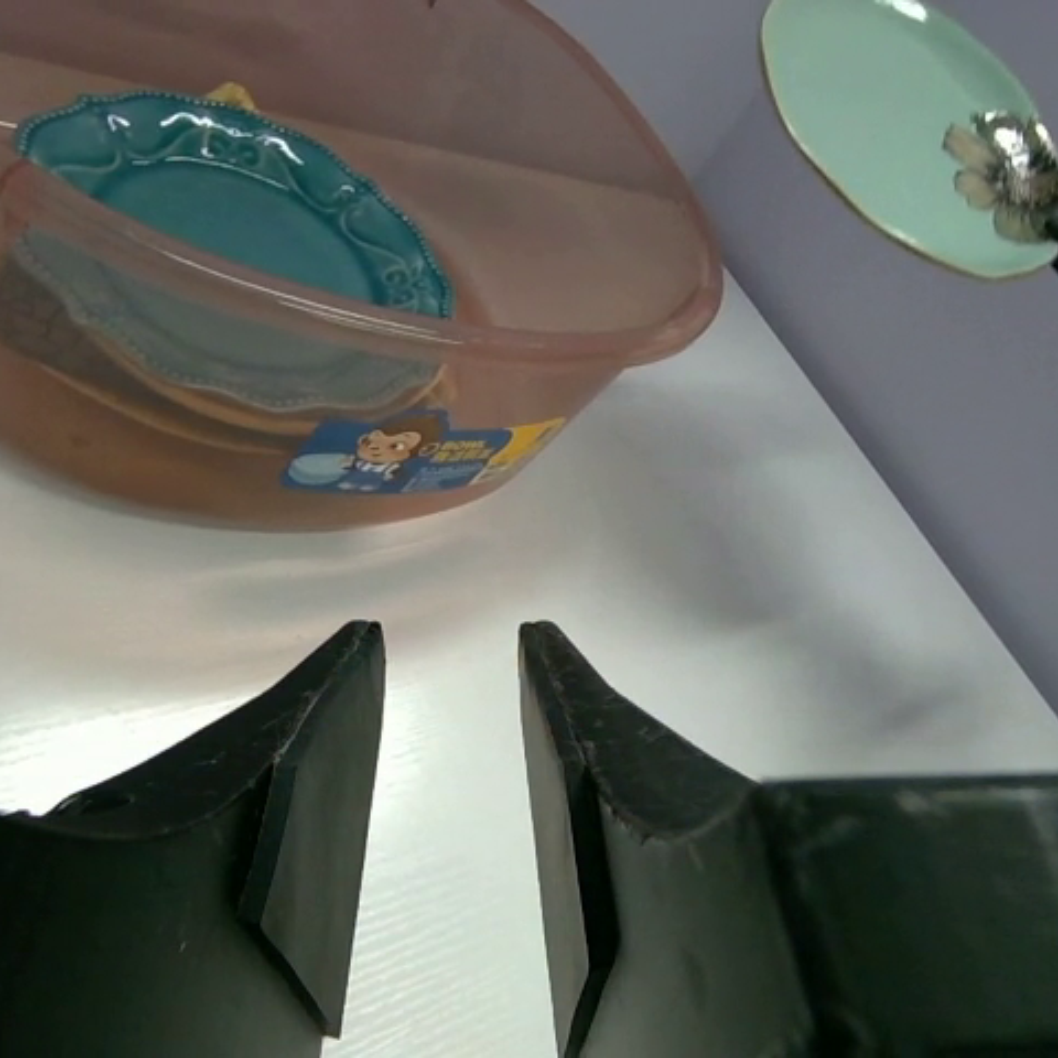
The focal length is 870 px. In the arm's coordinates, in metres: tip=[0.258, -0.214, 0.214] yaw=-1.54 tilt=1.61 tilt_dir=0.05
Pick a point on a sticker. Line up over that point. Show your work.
Sticker: pixel (408, 452)
Where the gripper would land: (180, 955)
Gap right in the picture ≈ 0.038 m
Gap up in the picture ≈ 0.188 m
Picture right, in the arm's axes = (cos(yaw), sin(yaw)) = (cos(-1.54), sin(-1.54)) = (0.031, -1.000)
Picture up, in the arm's axes = (-sin(yaw), cos(yaw)) = (1.000, 0.031)
Move = gap right × picture right + gap up × picture up = 0.038 × (0.031, -1.000) + 0.188 × (1.000, 0.031) = (0.189, -0.032) m
Goal = tip + move = (0.258, -0.214) + (0.189, -0.032) = (0.447, -0.246) m
Length of the move = √(0.189² + (-0.032)²) = 0.192 m
Lined up to begin with (within 0.02 m)? 0.192 ≥ 0.02, so no
